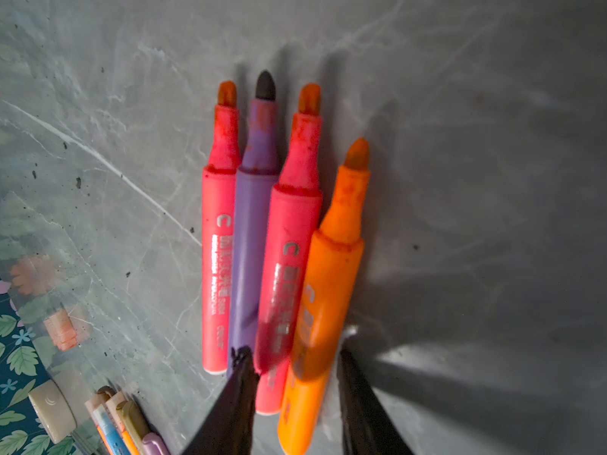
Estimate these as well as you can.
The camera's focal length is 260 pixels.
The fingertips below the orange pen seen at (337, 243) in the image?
Yes
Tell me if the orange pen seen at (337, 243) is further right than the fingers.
Yes
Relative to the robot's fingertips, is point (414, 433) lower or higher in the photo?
Lower
